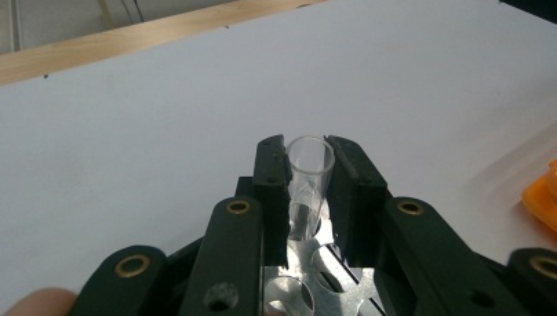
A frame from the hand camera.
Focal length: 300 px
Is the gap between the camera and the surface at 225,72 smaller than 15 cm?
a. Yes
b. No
b
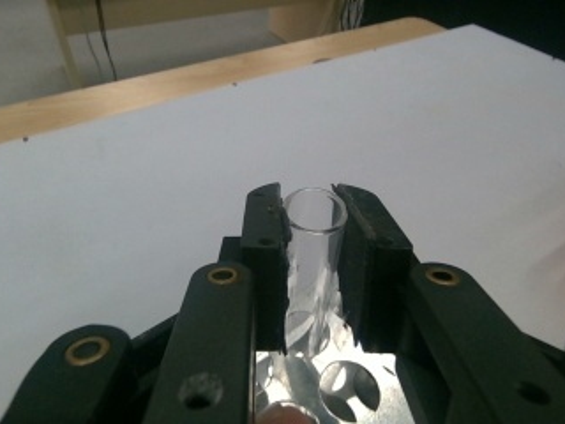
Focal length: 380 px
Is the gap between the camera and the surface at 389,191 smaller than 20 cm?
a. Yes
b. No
b
